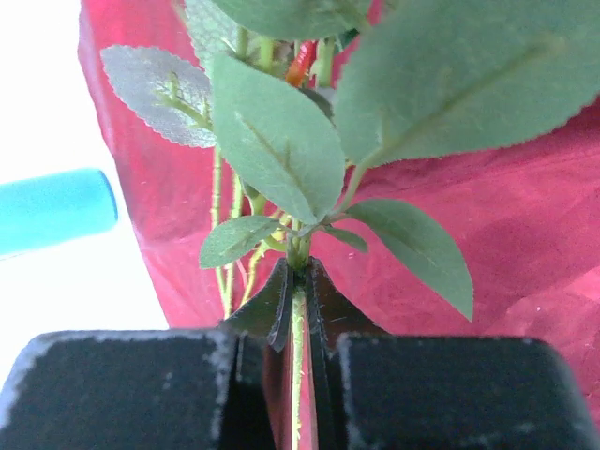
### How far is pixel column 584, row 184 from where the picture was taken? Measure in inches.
Depth: 5.0 in.

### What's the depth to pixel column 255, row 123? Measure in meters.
Maybe 0.099 m.

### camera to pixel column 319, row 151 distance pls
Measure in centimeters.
It's about 9.9 cm away.

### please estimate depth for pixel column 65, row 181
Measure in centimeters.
Around 47.3 cm.

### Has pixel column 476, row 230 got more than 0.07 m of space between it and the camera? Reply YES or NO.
YES

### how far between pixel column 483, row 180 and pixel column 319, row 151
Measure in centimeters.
Just about 8.8 cm.

